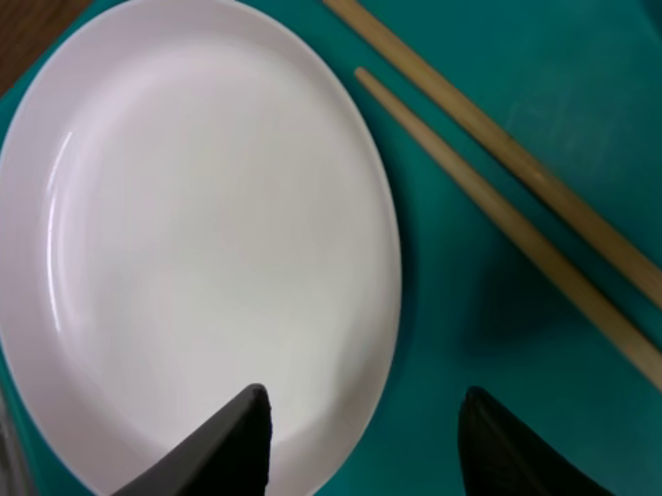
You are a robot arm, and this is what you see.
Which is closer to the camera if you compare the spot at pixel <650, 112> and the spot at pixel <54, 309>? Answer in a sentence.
Between the spot at pixel <650, 112> and the spot at pixel <54, 309>, the one more in the foreground is the spot at pixel <650, 112>.
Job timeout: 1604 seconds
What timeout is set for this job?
1604 seconds
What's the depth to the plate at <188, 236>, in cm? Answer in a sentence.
The estimated depth of the plate at <188, 236> from the camera is 18.1 centimeters.
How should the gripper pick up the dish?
Grip it gently by the rim.
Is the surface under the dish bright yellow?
No, it's teal.
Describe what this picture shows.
A close view from above of an empty pale oval dish and two wooden sticks lying on a teal surface, with dark gripper fingers at the bottom edge.
